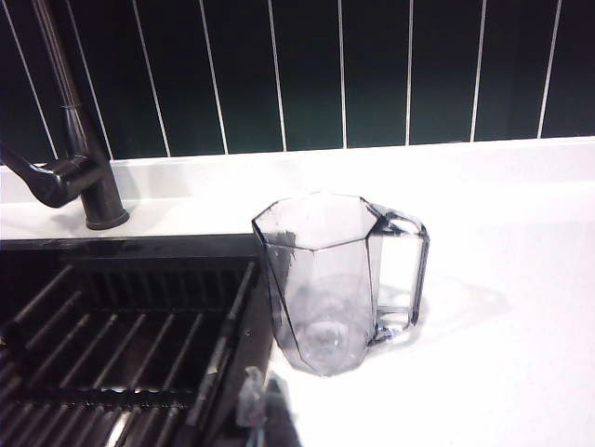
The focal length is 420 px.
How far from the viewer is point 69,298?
434 mm

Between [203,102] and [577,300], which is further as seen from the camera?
[203,102]

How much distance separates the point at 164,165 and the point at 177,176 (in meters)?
0.021

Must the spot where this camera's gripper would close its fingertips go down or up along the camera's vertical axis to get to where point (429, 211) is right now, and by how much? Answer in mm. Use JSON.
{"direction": "up", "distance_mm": 49}

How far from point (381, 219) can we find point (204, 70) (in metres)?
0.351

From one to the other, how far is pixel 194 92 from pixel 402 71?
0.250 m

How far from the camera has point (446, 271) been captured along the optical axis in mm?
376

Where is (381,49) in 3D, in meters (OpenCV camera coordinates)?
(0.090, -0.196, 0.483)

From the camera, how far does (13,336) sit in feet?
1.196

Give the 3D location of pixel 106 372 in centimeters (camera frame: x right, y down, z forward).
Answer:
(-17.6, 13.5, 38.2)

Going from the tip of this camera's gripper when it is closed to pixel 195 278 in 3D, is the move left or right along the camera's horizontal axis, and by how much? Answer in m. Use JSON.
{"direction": "left", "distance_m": 0.101}

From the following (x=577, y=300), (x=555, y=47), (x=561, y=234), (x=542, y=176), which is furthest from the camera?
(x=542, y=176)

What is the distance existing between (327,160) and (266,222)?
0.273m

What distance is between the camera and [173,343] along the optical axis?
0.412 metres

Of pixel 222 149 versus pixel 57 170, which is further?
pixel 222 149

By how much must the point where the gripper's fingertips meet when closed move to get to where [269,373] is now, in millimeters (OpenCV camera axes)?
(-14, 64, 186)

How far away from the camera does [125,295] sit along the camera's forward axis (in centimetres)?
45.2

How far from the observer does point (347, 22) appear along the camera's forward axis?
18.67 inches

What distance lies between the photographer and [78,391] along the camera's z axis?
362mm

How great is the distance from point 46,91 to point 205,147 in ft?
0.683

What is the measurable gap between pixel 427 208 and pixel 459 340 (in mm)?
226

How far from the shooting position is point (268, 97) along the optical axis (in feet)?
1.697

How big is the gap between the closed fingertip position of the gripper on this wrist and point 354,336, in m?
0.184

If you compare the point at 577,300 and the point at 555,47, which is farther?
the point at 555,47

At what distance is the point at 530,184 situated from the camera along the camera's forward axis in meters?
0.525

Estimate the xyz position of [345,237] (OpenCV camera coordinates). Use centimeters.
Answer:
(2.9, 1.0, 28.7)

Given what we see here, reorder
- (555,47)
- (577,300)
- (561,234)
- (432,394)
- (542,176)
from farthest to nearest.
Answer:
(542,176) → (555,47) → (561,234) → (577,300) → (432,394)
